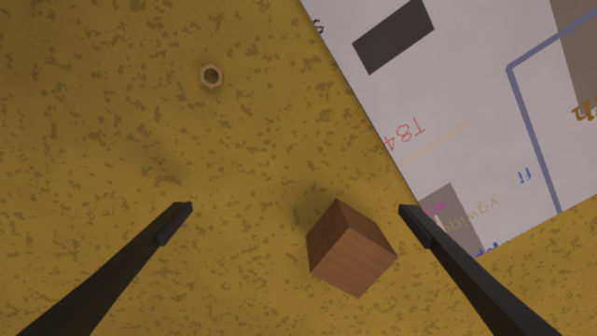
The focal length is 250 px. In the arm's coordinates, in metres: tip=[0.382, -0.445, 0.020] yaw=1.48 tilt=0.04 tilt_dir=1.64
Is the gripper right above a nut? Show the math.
Nut: pixel (204, 76)
Going straight down, the gripper lands at: (294, 191)
Gap right in the image: about -0.043 m
Gap up in the image: about 0.061 m
Image right, in the arm's axes = (cos(yaw), sin(yaw)) = (cos(1.48), sin(1.48)) = (0.091, 0.996)
Image up, in the arm's axes = (-sin(yaw), cos(yaw)) = (-0.996, 0.091)
Move = gap right * image right + gap up * image up = -0.043 * (0.091, 0.996) + 0.061 * (-0.996, 0.091) = (-0.065, -0.037) m
New position = tip + move = (0.382, -0.445) + (-0.065, -0.037) = (0.317, -0.482) m
Distance to move = sqrt((-0.065)^2 + (-0.037)^2) = 0.075 m
Lined up (within 0.02 m)? 0.075 >= 0.02, so no
